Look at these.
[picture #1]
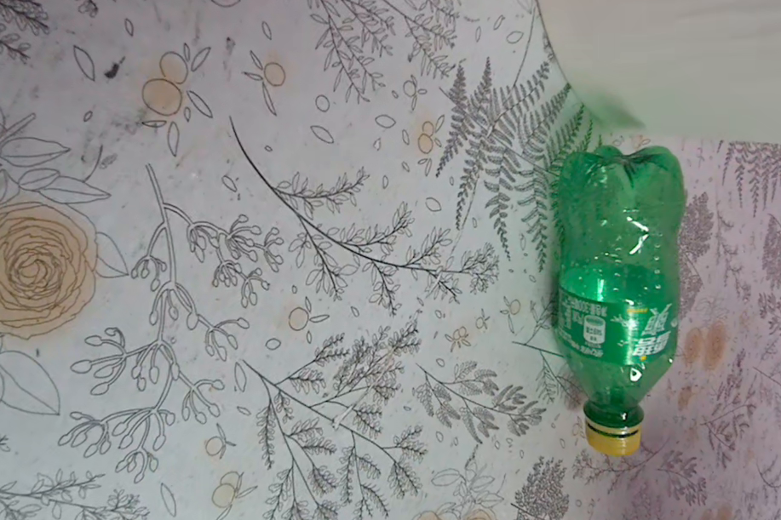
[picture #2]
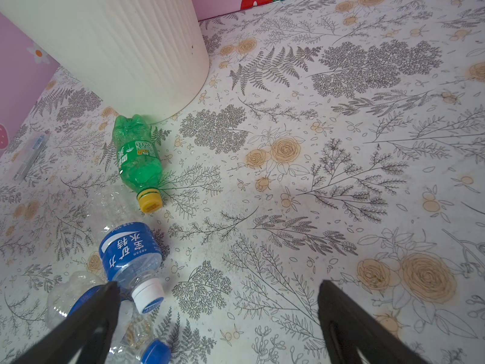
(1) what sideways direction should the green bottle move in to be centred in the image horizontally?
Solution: right
